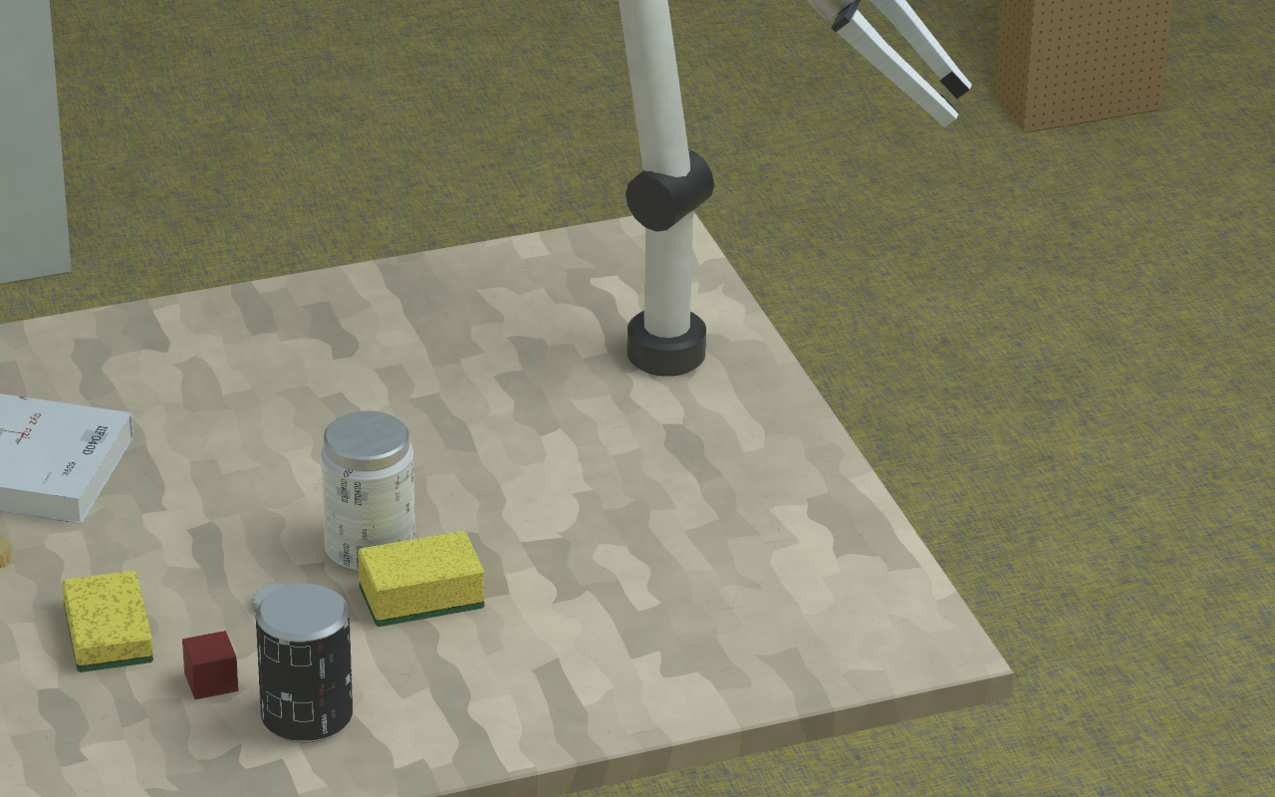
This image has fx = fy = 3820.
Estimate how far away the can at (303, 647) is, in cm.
306.6
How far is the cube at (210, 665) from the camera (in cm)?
306.9
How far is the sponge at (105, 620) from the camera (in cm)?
308.5
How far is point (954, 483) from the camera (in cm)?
462.9
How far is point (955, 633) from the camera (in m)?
3.191
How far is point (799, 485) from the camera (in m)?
3.364
